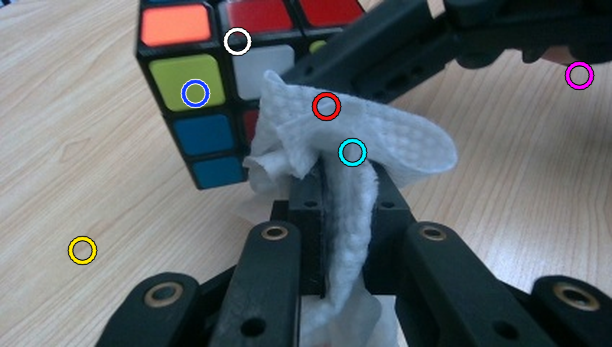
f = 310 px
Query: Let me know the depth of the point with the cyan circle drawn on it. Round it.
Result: In camera coordinates, the point with the cyan circle drawn on it has a depth of 3 in.
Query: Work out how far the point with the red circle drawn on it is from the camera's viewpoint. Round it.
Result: The camera's distance to the point with the red circle drawn on it comes out to 3 in.
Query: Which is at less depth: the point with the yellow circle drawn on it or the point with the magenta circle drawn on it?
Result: Comparing the point with the yellow circle drawn on it with the point with the magenta circle drawn on it, the nearer to the camera is the point with the yellow circle drawn on it.
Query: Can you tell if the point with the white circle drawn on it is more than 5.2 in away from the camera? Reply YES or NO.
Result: NO
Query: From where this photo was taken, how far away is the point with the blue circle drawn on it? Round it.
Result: The camera is separated from the point with the blue circle drawn on it by 3 in.
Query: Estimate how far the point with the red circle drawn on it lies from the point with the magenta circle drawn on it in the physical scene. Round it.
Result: The point with the red circle drawn on it lies at a distance from the point with the magenta circle drawn on it of about 10 in.
